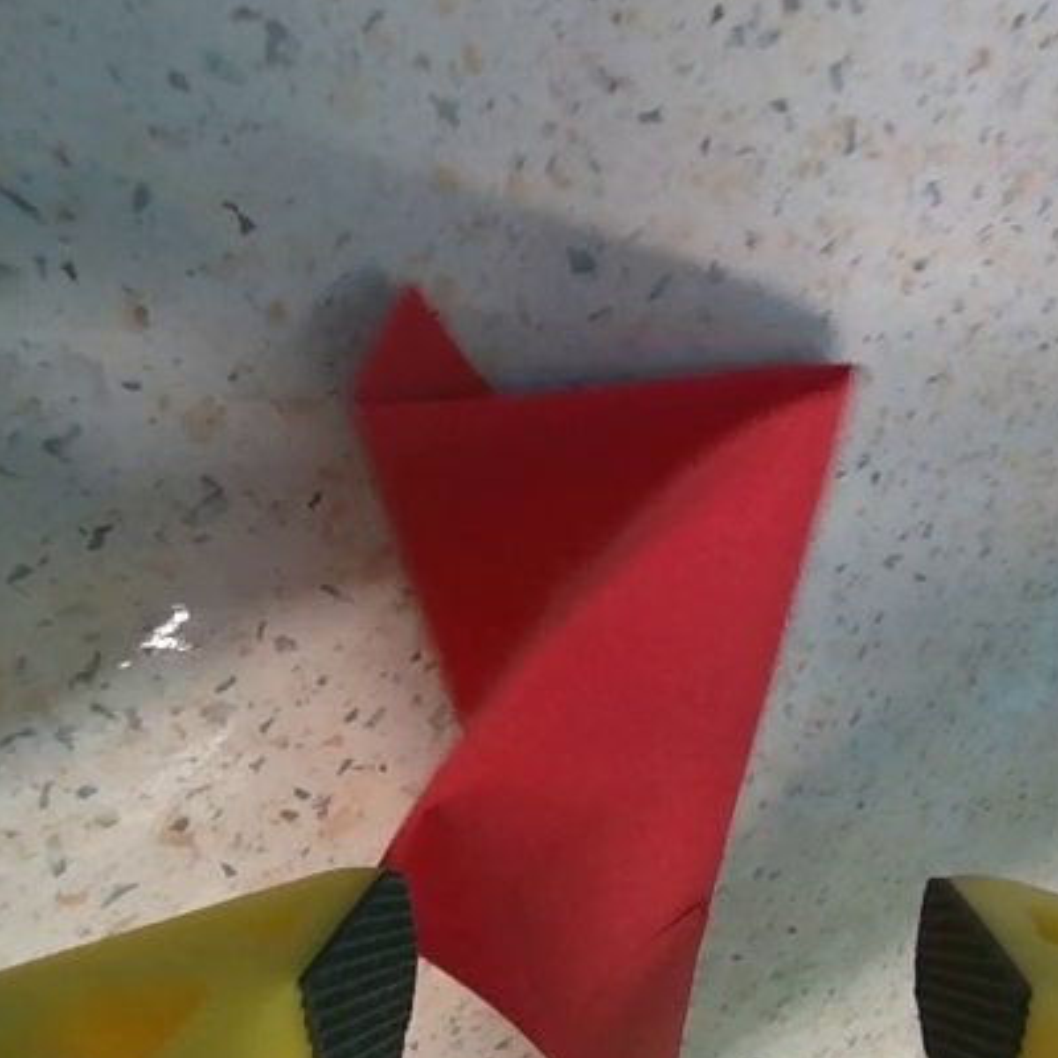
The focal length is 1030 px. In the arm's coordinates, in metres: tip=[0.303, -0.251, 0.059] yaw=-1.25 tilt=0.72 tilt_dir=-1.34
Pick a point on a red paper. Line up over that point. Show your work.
Red paper: pixel (601, 540)
Where the gripper would land: (402, 670)
Error right in the picture ≈ 0.026 m
Error up in the picture ≈ 0.011 m
Picture right, in the arm's axes = (cos(yaw), sin(yaw)) = (cos(-1.25), sin(-1.25)) = (0.315, -0.949)
Picture up, in the arm's axes = (-sin(yaw), cos(yaw)) = (0.949, 0.315)
Move = error right × picture right + error up × picture up = 0.026 × (0.315, -0.949) + 0.011 × (0.949, 0.315) = (0.019, -0.021) m
New position = tip + move = (0.303, -0.251) + (0.019, -0.021) = (0.322, -0.272) m
Length of the move = √(0.019² + (-0.021)²) = 0.028 m
Lined up before moving (within 0.02 m)? 0.028 ≥ 0.02, so no
